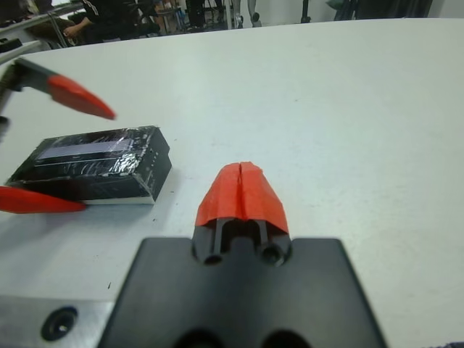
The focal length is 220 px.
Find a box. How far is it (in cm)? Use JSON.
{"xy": [102, 199], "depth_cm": 14.9}
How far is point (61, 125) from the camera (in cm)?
23.8
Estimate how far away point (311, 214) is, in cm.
13.3
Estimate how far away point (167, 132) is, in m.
0.208
